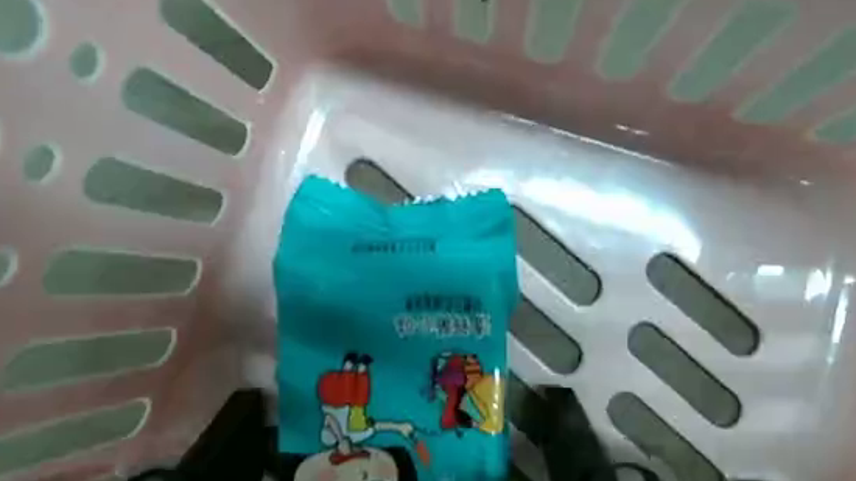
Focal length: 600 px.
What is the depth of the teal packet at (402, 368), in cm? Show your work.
Actual size ≈ 4.7 cm
Opposite edges: (276, 368), (508, 368)
Size in pixels = 508 - 276 = 232 px
Distance from the camera = focal length * actual size / size in pixels = 600 * 4.7 / 232 = 12.2 cm
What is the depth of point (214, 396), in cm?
15.1
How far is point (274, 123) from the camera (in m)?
0.154
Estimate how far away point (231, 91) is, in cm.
13.3
